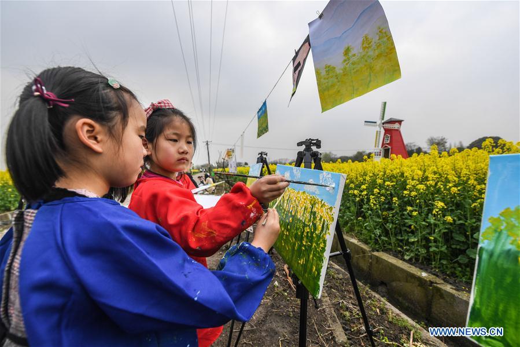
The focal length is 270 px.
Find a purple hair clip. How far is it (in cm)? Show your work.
Location: (48, 95)
Endpoints: (33, 85), (67, 106)
Apparent span = sqrt((67 - 33)^2 + (106 - 85)^2) = 40 px
Physical span ≈ 5.4 cm
Depth = focal length * physical span / apparent span = 270 * 5.4 / 40 = 36.5 cm
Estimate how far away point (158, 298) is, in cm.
34.5
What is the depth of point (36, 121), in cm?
34.5
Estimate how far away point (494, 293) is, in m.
0.458
